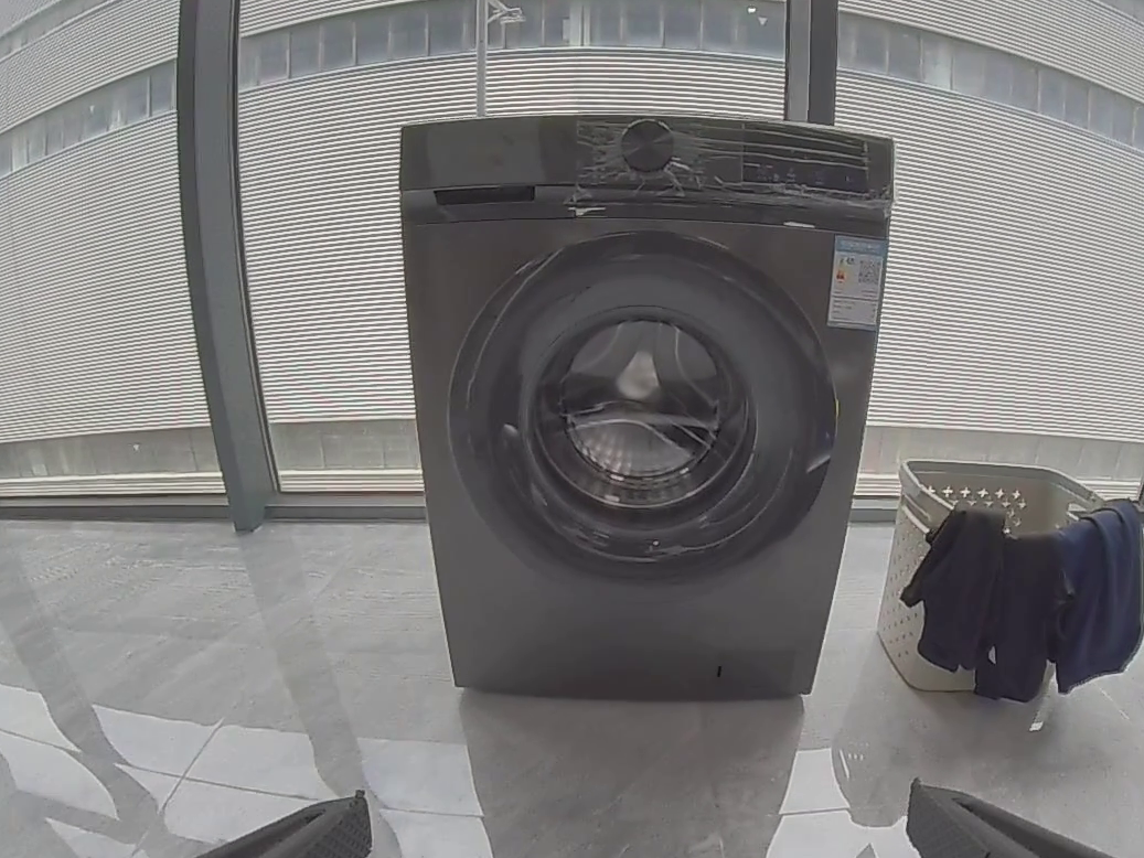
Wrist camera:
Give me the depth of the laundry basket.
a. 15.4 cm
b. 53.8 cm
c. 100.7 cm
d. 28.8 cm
c.
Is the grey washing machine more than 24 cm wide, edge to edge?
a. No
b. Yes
b.
